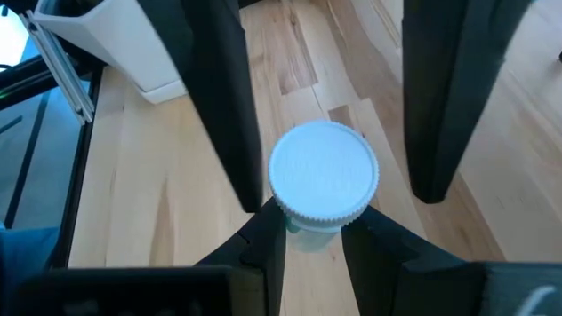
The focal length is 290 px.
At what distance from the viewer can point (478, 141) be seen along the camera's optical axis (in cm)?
23.6

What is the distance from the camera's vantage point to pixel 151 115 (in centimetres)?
37.6

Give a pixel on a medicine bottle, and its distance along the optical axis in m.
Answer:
(322, 178), 0.066 m

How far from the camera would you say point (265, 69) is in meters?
0.35

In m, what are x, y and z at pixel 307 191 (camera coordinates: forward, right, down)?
(0.065, 0.006, 0.008)

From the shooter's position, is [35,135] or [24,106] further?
[24,106]

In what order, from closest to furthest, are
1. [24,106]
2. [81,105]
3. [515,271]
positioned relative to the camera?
[515,271], [81,105], [24,106]

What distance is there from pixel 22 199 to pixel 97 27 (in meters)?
1.96

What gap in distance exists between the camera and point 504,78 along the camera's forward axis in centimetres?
25.1

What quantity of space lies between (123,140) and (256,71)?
7.61 inches

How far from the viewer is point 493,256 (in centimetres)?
20.0

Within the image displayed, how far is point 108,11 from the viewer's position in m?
0.26

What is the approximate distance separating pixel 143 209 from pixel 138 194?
2.1 centimetres

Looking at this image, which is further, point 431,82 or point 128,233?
point 128,233

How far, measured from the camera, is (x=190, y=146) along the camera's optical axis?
332 millimetres

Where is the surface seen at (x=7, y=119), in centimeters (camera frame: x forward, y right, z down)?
(208.6, -195.8, -27.7)

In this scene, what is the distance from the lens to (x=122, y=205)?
32.7 cm

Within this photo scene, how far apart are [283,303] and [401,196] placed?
130 mm
